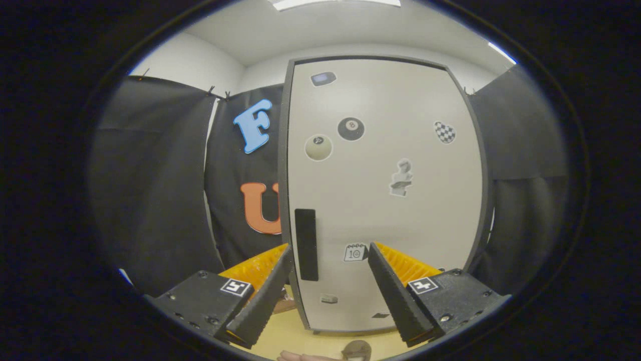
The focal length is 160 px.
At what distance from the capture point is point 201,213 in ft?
2.44

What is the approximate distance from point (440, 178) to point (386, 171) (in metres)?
0.11

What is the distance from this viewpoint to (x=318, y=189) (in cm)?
27.7

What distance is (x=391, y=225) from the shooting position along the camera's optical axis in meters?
0.25

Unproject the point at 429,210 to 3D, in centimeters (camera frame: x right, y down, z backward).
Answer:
(18.3, 5.6, -23.5)

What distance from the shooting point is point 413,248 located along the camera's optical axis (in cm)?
23.6

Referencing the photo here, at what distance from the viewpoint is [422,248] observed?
0.762 feet

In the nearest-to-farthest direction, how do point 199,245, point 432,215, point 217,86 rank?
1. point 432,215
2. point 199,245
3. point 217,86

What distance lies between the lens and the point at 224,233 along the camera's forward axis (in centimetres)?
80.9

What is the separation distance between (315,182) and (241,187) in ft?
2.34

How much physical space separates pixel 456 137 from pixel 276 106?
95.2cm

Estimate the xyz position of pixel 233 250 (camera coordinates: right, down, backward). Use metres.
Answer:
(-0.574, 0.493, -0.801)

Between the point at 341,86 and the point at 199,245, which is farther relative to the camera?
the point at 199,245

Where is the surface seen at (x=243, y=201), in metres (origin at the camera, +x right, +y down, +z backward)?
(-0.461, 0.123, -0.818)

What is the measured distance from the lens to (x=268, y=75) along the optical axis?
3.460 ft

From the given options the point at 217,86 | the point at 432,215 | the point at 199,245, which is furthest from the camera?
the point at 217,86

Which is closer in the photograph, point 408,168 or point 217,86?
point 408,168

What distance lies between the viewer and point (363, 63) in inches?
10.65

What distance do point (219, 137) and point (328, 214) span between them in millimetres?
1014

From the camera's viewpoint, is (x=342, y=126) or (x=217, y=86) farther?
(x=217, y=86)

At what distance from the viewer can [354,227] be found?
10.26 inches

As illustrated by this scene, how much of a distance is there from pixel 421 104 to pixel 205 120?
1.20 m

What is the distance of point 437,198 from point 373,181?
126 mm
